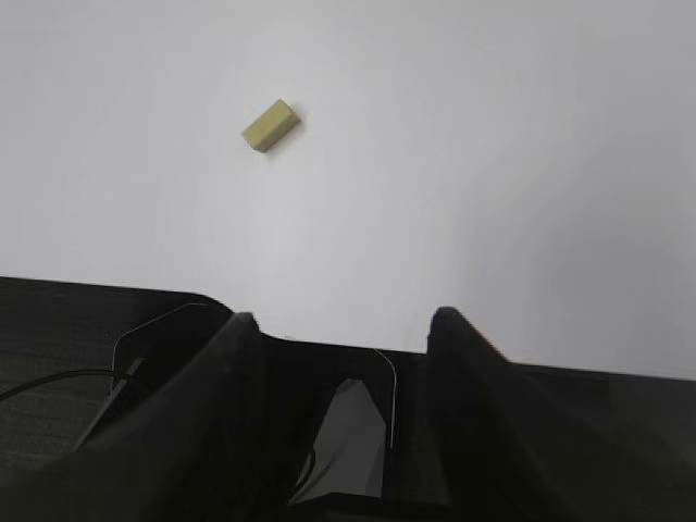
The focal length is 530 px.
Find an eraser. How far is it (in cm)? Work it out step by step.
Pixel: (270, 124)
Edges: (250, 145), (290, 108)
Size in pixels = √((290 - 250)² + (145 - 108)²) = 54 px
True size ≈ 3.1 cm
Depth = focal length × true size / size in pixels = 530 × 3.1 / 54 = 30.4 cm
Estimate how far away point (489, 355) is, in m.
0.096
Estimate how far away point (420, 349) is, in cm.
31.8
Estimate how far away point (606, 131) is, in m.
0.299
